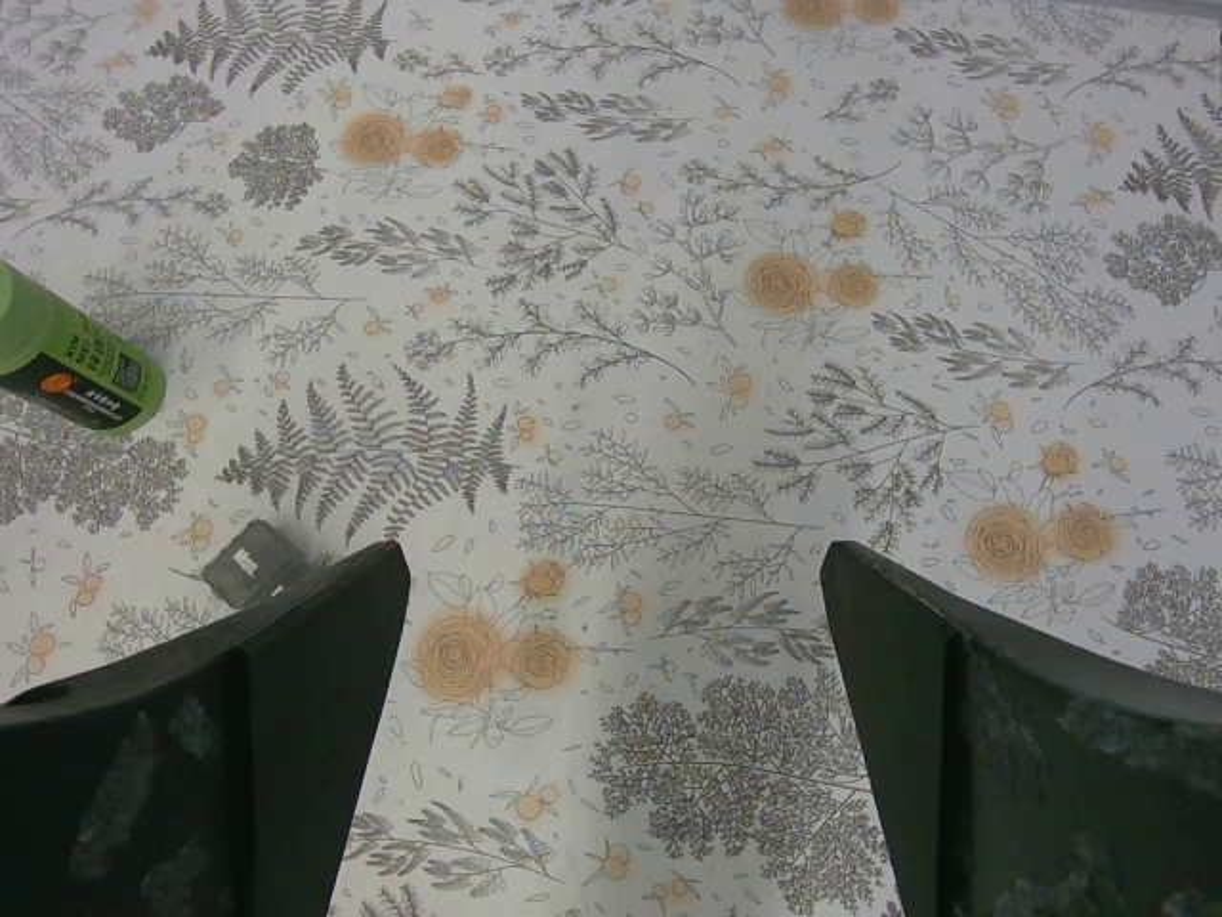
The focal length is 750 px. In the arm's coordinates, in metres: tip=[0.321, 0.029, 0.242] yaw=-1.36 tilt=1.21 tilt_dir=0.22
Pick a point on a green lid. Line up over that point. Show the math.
Green lid: pixel (27, 304)
Going straight down, the gripper lands at: (630, 662)
Gap right in the picture ≈ -0.257 m
Gap up in the picture ≈ 0.142 m
Picture right, in the arm's axes = (cos(yaw), sin(yaw)) = (cos(-1.36), sin(-1.36)) = (0.209, -0.978)
Picture up, in the arm's axes = (-sin(yaw), cos(yaw)) = (0.978, 0.209)
Move = gap right × picture right + gap up × picture up = -0.257 × (0.209, -0.978) + 0.142 × (0.978, 0.209) = (0.085, 0.281) m
Target = tip + move = (0.321, 0.029) + (0.085, 0.281) = (0.406, 0.310) m
Distance to move = √(0.085² + 0.281²) = 0.294 m
Lined up before moving (within 0.02 m)? 0.294 ≥ 0.02, so no
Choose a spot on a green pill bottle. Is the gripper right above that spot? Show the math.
Green pill bottle: pixel (65, 363)
Going straight down, the gripper lands at: (630, 662)
Gap right in the picture ≈ -0.261 m
Gap up in the picture ≈ 0.129 m
Picture right, in the arm's axes = (cos(yaw), sin(yaw)) = (cos(-1.36), sin(-1.36)) = (0.209, -0.978)
Picture up, in the arm's axes = (-sin(yaw), cos(yaw)) = (0.978, 0.209)
Move = gap right × picture right + gap up × picture up = -0.261 × (0.209, -0.978) + 0.129 × (0.978, 0.209) = (0.072, 0.282) m
Target = tip + move = (0.321, 0.029) + (0.072, 0.282) = (0.393, 0.311) m
Distance to move = √(0.072² + 0.282²) = 0.291 m
Lined up (within 0.02 m)? 0.291 ≥ 0.02, so no
